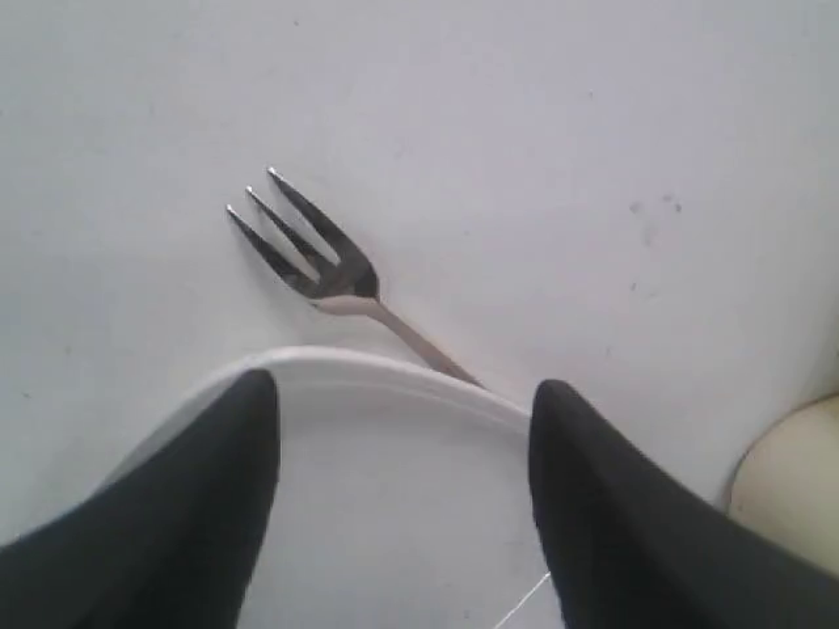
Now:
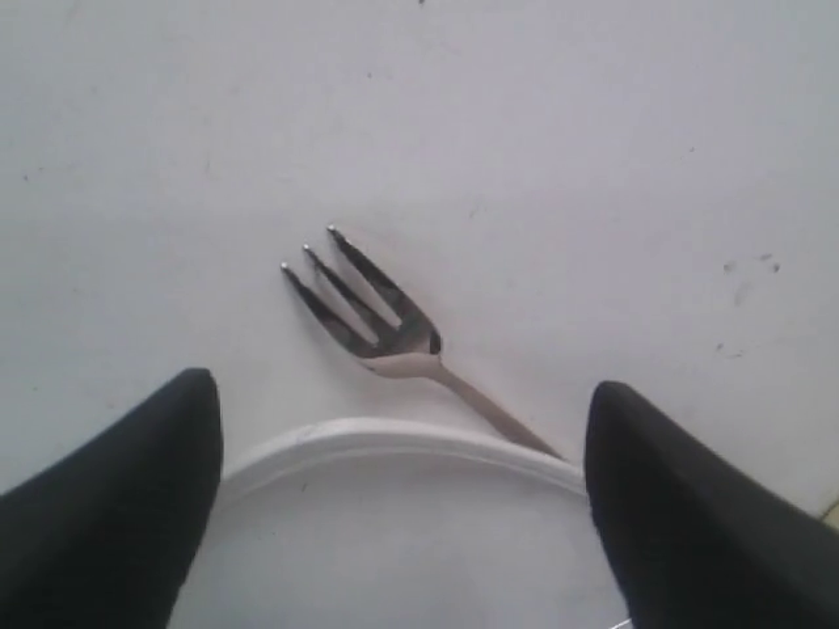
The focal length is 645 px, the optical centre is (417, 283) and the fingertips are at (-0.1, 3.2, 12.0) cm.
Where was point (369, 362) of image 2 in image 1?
[314, 301]
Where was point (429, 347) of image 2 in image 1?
[369, 288]
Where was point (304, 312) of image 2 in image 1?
[249, 252]
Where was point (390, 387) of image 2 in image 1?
[332, 321]
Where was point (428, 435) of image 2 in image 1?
[369, 368]
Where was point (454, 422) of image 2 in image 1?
[392, 354]
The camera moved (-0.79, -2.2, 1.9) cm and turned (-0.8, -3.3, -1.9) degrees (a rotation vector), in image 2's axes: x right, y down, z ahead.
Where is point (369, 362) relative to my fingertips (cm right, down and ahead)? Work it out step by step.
Match in image 1: (314, 301)
Lens distortion: small
Corrected for the turn = (314, 301) rotated by (0.8, 3.3, 1.9) degrees = (351, 289)
Parallax in y = 289 - 362 = -73 px
Pixels from centre = 289 - 283 = 6 px
Depth = (focal length × move down - pixels from centre × move ahead) / parallax = (645 × (-2.2) - 6 × 1.9) / (-73) = (-1419 - 11.4) / (-73) = -1430.4 / (-73) = 19.6 cm
Right of the camera = (x - centre x) × depth / focal length = (369 - 417) × 19.6 / 645 = -1.5 cm
Down from the camera = (y - centre y) × depth / focal length = (362 - 283) × 19.6 / 645 = 2.4 cm
Offset = (right, down, depth) - fingertips = (-1.5, 2.4, 19.6) - (-0.1, 3.2, 12.0) = (-1.4, -0.8, 7.6) cm
Between the fingers? no
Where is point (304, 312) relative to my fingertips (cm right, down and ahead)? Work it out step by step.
Match in image 1: (249, 252)
Lens distortion: small
Corrected for the turn = (249, 252) rotated by (0.8, 3.3, 1.9) degrees = (289, 239)
Parallax in y = 239 - 312 = -73 px
Pixels from centre = 239 - 283 = -44 px
Depth = (focal length × move down - pixels from centre × move ahead) / parallax = (645 × (-2.2) - (-44) × 1.9) / (-73) = (-1419 - (-83.6)) / (-73) = -1335.4 / (-73) = 18.3 cm
Right of the camera = (x - centre x) × depth / focal length = (304 - 417) × 18.3 / 645 = -3.2 cm
Down from the camera = (y - centre y) × depth / focal length = (312 - 283) × 18.3 / 645 = 0.8 cm
Offset = (right, down, depth) - fingertips = (-3.2, 0.8, 18.3) - (-0.1, 3.2, 12.0) = (-3.1, -2.4, 6.3) cm
Between the fingers? no
